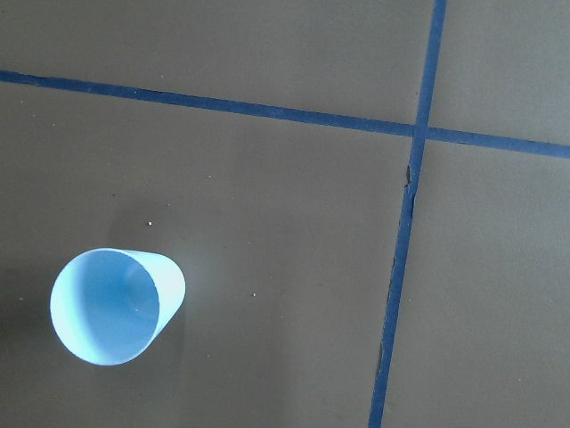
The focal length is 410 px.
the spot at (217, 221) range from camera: 0.351 meters
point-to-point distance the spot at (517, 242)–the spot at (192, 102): 0.293 meters
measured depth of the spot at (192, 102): 0.353 meters
